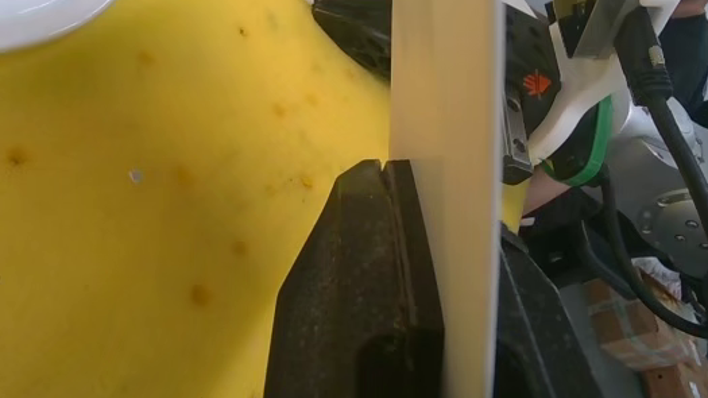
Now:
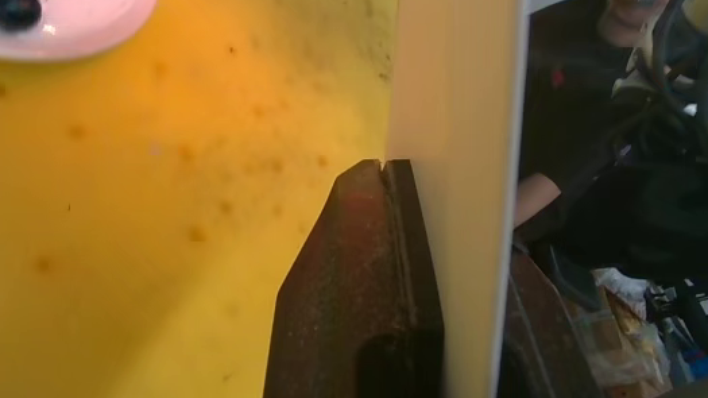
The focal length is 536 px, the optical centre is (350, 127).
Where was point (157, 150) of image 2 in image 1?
[140, 175]
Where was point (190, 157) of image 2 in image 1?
[189, 180]
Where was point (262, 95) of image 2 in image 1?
[283, 88]
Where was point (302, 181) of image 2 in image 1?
hidden
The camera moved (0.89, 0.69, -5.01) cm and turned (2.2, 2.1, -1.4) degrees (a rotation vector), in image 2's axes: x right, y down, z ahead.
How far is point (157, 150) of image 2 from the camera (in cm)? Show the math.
In image 1: (140, 175)
Lens distortion: small
Without the rotation = (140, 175) rotated by (-2.2, -2.1, 1.4) degrees = (115, 191)
Shift in x = 115 - 157 = -42 px
Pixels from centre = 115 - 350 = -235 px
Depth = (focal length * move right - pixels from centre * move ahead) / shift = (536 * 0.89 - (-235) * (-5.01)) / (-42) = (477.04 - 1177.35) / (-42) = -700.31 / (-42) = 16.7 cm
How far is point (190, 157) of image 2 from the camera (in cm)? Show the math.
In image 1: (189, 180)
Lens distortion: small
Without the rotation = (189, 180) rotated by (-2.2, -2.1, 1.4) degrees = (165, 197)
Shift in y = 197 - 157 = 40 px
Pixels from centre = 197 - 127 = 70 px
Depth = (focal length * move down - pixels from centre * move ahead) / shift = (536 * 0.69 - 70 * (-5.01)) / 40 = (369.84 - (-350.7)) / 40 = 720.54 / 40 = 18.0 cm
